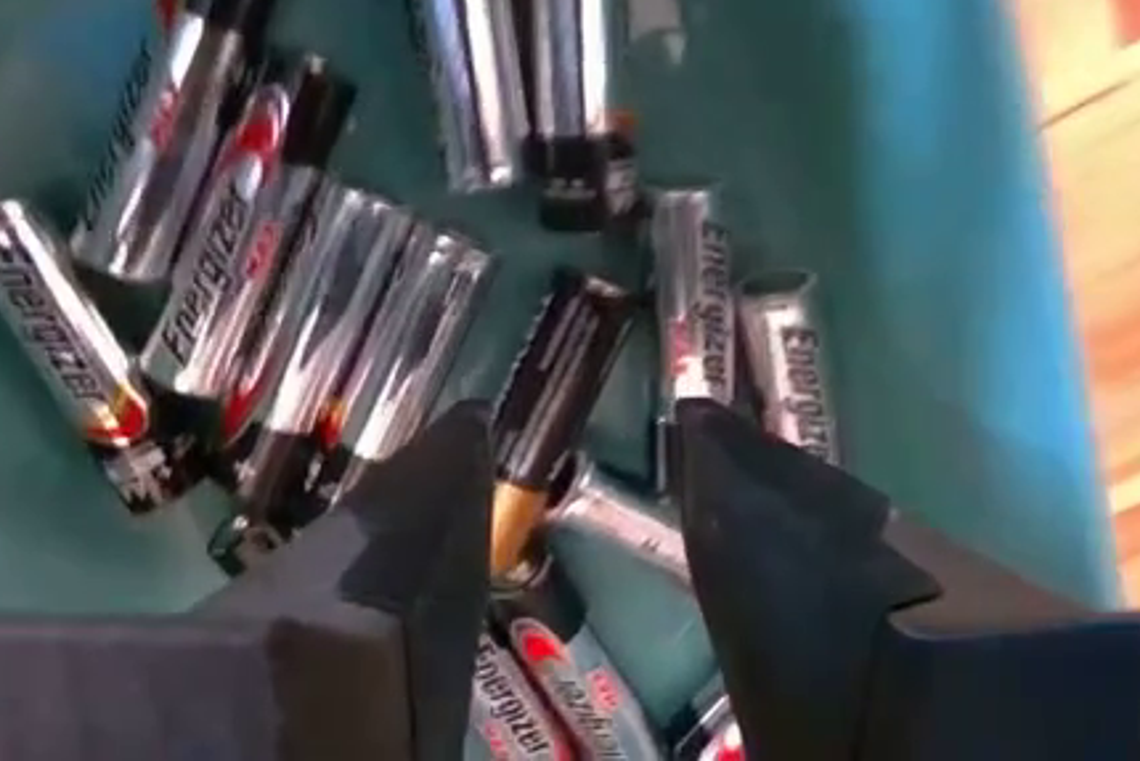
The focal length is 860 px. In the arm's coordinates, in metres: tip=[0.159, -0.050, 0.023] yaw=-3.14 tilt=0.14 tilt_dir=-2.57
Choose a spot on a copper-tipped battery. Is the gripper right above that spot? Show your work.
Copper-tipped battery: at (579, 327)
Spot straight below the gripper: (576, 398)
Offset right in the image ≈ 0.001 m
Offset up in the image ≈ 0.009 m
Image right, in the arm's axes = (cos(yaw), sin(yaw)) = (cos(-3.14), sin(-3.14)) = (-1.000, -0.002)
Image up, in the arm's axes = (-sin(yaw), cos(yaw)) = (0.002, -1.000)
Move = offset right × image right + offset up × image up = 0.001 × (-1.000, -0.002) + 0.009 × (0.002, -1.000) = (-0.001, -0.009) m
Target = tip + move = (0.159, -0.050) + (-0.001, -0.009) = (0.158, -0.059) m
Distance to move = √((-0.001)² + (-0.009)²) = 0.009 m
Lined up (within 0.02 m)? 0.009 < 0.02, so yes
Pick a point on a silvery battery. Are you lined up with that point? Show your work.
Silvery battery: at (14, 247)
Spot straight below the gripper: (576, 398)
Offset right in the image ≈ -0.076 m
Offset up in the image ≈ 0.022 m
Image right, in the arm's axes = (cos(yaw), sin(yaw)) = (cos(-3.14), sin(-3.14)) = (-1.000, -0.002)
Image up, in the arm's axes = (-sin(yaw), cos(yaw)) = (0.002, -1.000)
Move = offset right × image right + offset up × image up = -0.076 × (-1.000, -0.002) + 0.022 × (0.002, -1.000) = (0.076, -0.022) m
Target = tip + move = (0.159, -0.050) + (0.076, -0.022) = (0.235, -0.072) m
Distance to move = √(0.076² + (-0.022)²) = 0.079 m
Lined up (within 0.02 m)? 0.079 ≥ 0.02, so no
